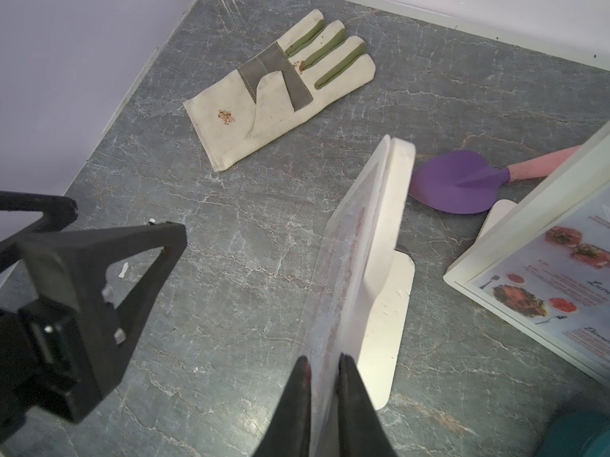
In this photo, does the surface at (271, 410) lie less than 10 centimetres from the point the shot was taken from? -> no
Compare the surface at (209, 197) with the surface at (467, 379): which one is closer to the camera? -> the surface at (467, 379)
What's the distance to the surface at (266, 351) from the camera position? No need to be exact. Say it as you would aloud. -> thirty centimetres
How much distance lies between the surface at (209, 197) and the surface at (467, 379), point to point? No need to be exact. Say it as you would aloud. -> thirty-five centimetres
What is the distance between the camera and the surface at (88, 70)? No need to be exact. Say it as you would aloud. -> forty-one centimetres
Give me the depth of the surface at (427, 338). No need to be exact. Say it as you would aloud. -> twenty-seven centimetres
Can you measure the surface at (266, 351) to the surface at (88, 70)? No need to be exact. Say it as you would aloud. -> forty-six centimetres
